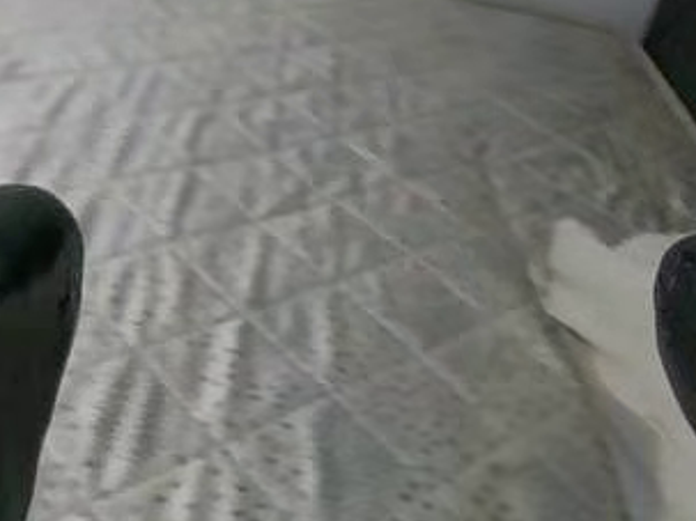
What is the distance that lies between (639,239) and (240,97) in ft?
1.490

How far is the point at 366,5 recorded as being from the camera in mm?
1340

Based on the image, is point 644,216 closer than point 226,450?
No

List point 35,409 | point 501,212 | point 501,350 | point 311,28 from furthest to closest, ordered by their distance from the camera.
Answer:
1. point 311,28
2. point 501,212
3. point 501,350
4. point 35,409

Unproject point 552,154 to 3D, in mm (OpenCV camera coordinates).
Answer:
(240, -126, 1098)

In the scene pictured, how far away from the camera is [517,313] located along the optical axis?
2.719ft

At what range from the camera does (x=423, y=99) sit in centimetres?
112.9

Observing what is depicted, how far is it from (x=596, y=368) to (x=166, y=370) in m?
0.320

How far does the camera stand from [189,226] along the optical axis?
0.798 m

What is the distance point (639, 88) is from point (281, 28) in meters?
0.530

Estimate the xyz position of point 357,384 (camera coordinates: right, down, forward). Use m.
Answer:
(0.006, 0.091, 0.700)

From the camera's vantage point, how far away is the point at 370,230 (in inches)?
34.30

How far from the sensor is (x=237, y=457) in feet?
2.012

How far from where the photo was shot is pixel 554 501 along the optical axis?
26.17 inches

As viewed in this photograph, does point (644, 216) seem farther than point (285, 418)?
Yes

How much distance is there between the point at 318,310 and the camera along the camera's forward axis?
29.72 inches

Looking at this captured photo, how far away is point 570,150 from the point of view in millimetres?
1122

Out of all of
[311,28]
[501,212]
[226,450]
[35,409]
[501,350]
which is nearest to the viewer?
[35,409]

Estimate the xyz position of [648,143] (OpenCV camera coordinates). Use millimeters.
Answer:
(384, -152, 1195)

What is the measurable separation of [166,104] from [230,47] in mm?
188

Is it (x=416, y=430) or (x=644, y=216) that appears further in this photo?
(x=644, y=216)

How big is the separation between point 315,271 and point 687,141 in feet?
2.161
